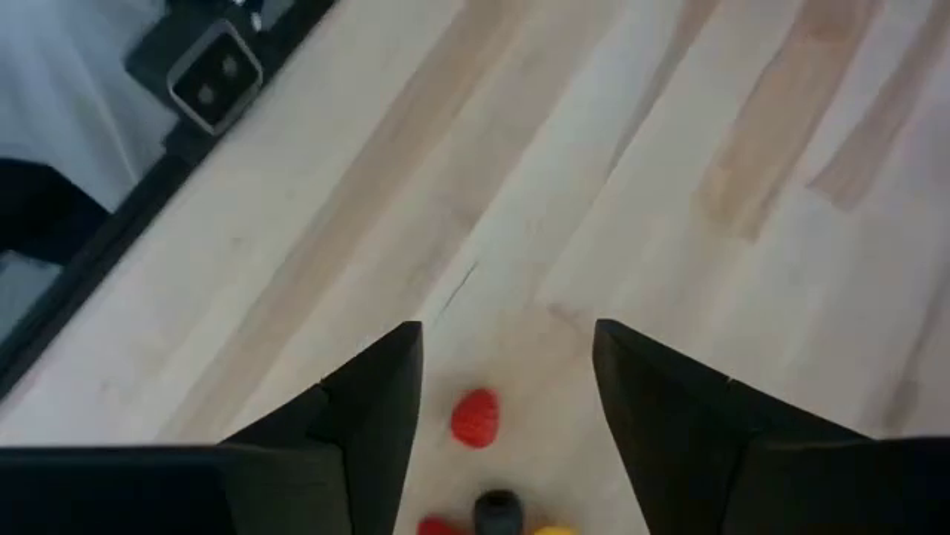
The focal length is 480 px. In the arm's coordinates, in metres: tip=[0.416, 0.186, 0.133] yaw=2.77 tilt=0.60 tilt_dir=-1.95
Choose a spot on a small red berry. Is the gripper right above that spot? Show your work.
Small red berry: pixel (475, 419)
Spot straight below the gripper: (492, 367)
Error right in the image ≈ -0.009 m
Error up in the image ≈ -0.025 m
Image right, in the arm's axes = (cos(yaw), sin(yaw)) = (cos(2.77), sin(2.77)) = (-0.932, 0.363)
Image up, in the arm's axes = (-sin(yaw), cos(yaw)) = (-0.363, -0.932)
Move = error right · image right + error up · image up = -0.009 · (-0.932, 0.363) + (-0.025) · (-0.363, -0.932) = (0.017, 0.020) m
New position = tip + move = (0.416, 0.186) + (0.017, 0.020) = (0.433, 0.206) m
Length of the move = √(0.017² + 0.020²) = 0.026 m
Lined up (within 0.02 m)? 0.026 ≥ 0.02, so no
